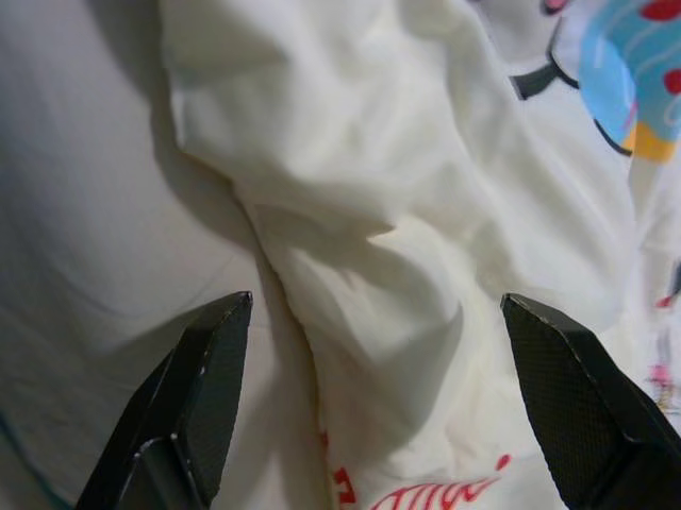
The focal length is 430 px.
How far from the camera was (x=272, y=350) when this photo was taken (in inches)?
4.90

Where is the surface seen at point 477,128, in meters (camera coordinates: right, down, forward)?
(0.040, -0.038, 0.127)

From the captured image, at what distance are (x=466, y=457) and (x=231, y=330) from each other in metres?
0.102

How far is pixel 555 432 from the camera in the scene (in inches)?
3.31

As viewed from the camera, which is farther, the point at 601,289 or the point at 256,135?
the point at 601,289

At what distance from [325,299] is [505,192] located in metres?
0.068

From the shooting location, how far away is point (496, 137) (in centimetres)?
13.0

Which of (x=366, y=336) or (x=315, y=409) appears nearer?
(x=366, y=336)

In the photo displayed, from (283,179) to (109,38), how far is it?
44 mm

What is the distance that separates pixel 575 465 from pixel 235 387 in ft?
0.225

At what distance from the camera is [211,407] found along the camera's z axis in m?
0.079

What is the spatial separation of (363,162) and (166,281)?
0.194ft

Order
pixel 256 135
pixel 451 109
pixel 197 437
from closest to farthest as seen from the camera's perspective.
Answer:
pixel 197 437
pixel 256 135
pixel 451 109

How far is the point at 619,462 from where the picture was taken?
68mm

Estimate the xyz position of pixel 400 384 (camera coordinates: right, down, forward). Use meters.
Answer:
(0.017, 0.036, 0.121)

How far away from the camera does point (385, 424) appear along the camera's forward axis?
0.132 m

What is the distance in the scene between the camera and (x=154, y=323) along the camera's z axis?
11.6 cm

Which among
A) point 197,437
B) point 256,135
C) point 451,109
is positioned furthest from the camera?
point 451,109

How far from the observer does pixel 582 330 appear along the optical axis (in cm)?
8.6

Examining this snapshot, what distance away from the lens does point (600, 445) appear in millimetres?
71

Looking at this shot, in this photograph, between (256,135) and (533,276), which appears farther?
(533,276)

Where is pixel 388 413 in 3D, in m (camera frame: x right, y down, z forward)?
(0.014, 0.048, 0.130)

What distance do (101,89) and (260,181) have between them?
0.036m
